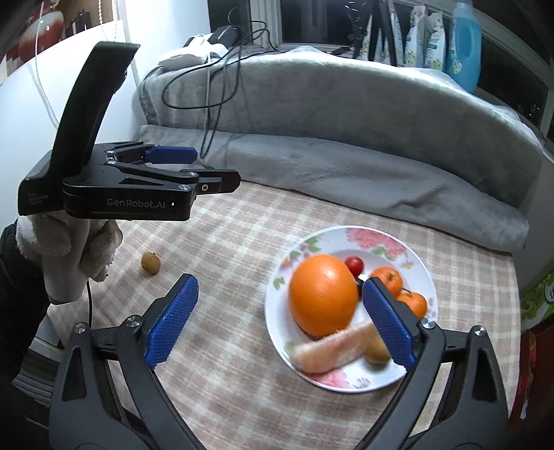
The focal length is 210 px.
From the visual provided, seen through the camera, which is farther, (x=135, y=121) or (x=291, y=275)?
(x=135, y=121)

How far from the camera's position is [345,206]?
30.9 cm

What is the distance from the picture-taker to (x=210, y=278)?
0.793ft

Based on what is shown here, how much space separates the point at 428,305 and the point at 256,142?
325 millimetres

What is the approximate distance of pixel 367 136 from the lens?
0.903 ft

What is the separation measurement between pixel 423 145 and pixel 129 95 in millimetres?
598

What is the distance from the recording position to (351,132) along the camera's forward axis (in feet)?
0.93

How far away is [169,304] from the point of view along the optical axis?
82mm

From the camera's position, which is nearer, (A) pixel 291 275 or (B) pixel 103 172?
(B) pixel 103 172

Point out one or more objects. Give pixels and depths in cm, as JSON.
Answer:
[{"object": "plate", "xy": [346, 381], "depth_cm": 13.3}]

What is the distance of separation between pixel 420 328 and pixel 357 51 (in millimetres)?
450

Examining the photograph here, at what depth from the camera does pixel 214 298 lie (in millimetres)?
224

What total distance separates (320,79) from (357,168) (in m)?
0.14

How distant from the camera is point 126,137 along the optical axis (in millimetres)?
389

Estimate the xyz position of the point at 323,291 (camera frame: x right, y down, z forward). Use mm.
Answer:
(35, 57, 157)

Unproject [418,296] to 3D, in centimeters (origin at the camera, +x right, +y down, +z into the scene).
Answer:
(13.1, 7.4, 15.9)

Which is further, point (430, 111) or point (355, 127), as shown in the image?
point (355, 127)

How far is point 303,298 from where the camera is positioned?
16.2cm
